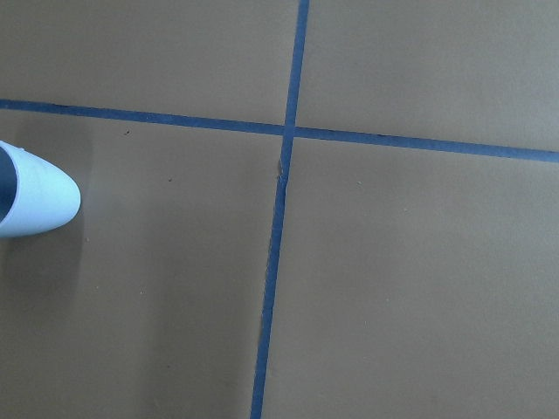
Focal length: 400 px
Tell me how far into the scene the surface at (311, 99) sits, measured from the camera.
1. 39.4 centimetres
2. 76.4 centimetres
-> 1
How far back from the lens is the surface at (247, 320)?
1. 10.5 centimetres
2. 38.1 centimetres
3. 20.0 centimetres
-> 2
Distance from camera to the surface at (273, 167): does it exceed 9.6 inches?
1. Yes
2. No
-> 1
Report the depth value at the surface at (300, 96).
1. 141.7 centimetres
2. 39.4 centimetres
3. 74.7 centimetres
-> 2
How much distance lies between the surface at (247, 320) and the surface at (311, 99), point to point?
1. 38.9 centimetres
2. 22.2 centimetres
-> 2
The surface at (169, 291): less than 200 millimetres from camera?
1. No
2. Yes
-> 1
